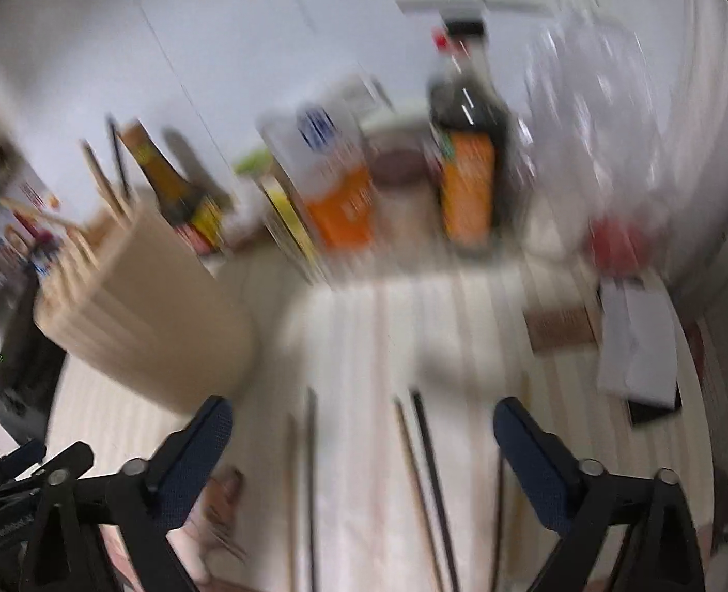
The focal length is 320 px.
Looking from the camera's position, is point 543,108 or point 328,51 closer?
point 543,108

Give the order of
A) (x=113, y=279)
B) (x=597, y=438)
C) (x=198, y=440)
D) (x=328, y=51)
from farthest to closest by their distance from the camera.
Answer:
(x=328, y=51) → (x=597, y=438) → (x=113, y=279) → (x=198, y=440)

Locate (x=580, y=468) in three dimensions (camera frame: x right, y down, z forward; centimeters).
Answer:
(5.7, 4.4, 5.9)

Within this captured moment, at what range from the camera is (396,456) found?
24.3 cm

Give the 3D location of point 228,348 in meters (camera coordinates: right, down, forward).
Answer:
(-0.126, 0.048, 0.273)

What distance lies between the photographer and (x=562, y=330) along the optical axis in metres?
0.264

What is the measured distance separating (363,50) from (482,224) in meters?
0.226

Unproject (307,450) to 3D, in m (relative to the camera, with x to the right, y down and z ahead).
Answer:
(-0.051, 0.140, 0.262)

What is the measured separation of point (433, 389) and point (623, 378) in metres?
0.193

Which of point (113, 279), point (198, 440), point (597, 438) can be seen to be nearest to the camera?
point (198, 440)

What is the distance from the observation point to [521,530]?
183 mm

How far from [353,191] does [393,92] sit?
13.5 cm

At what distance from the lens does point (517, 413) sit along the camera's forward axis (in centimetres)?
8.7

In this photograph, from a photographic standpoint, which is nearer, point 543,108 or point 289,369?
point 543,108

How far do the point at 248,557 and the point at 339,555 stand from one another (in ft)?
0.306

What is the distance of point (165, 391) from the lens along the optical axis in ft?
0.754

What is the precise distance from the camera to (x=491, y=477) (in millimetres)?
214

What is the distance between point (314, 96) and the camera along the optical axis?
1.020 ft

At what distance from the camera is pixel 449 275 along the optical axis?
325 mm

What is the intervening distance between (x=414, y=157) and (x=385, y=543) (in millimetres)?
333

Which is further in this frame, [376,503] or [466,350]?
[466,350]

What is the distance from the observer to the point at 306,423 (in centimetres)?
27.6

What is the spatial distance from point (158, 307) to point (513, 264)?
1.088 feet
